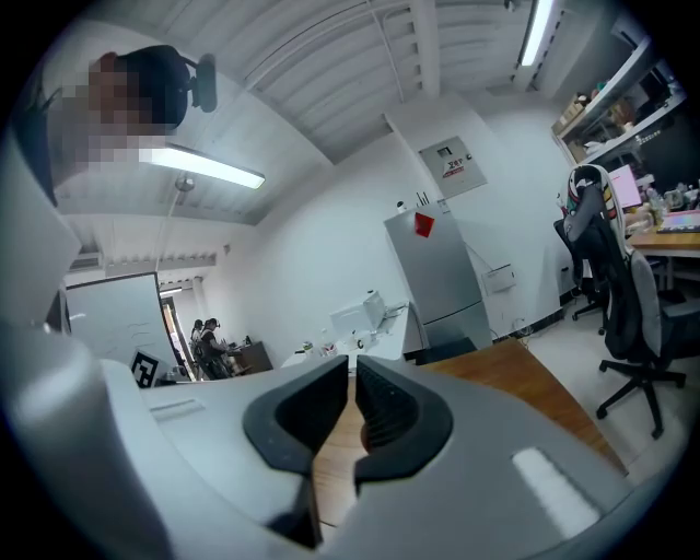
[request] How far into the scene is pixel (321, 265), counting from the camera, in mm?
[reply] about 2192 mm
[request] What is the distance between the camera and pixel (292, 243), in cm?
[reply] about 235.1 cm
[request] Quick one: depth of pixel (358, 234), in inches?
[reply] about 76.8 in
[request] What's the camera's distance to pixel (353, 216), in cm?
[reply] about 194.6 cm
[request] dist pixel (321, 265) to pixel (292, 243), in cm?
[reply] about 60.0 cm
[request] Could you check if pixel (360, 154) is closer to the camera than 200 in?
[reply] yep
